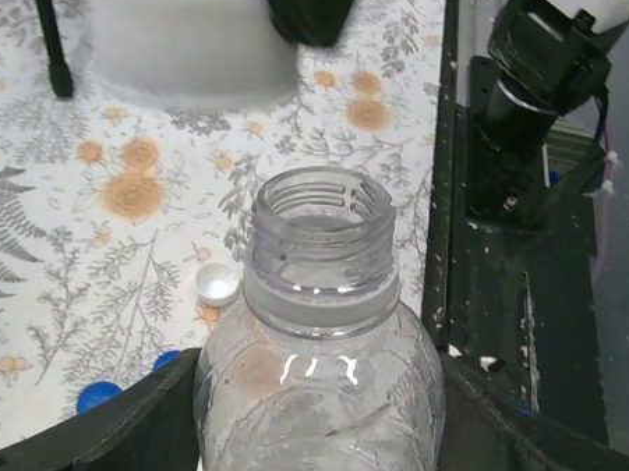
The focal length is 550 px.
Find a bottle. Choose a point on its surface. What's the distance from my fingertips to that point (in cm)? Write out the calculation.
Where the fingertips would meet: pixel (320, 365), depth ≈ 14.9 cm
Bottle: pixel (318, 404), depth ≈ 11.0 cm
Ahead = object depth - fingertip depth = 11.0 - 14.9 = -3.9 cm
Right of the fingertips ≈ 0.0 cm
Down from the fingertips ≈ 0.3 cm
Straight-line distance = sqrt(ahead^2 + right^2 + down^2) = sqrt((-3.9)^2 + 0.0^2 + 0.3^2) = 3.9 cm
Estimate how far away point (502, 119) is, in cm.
46.0
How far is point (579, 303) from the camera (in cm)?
43.5
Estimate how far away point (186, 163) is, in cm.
44.5
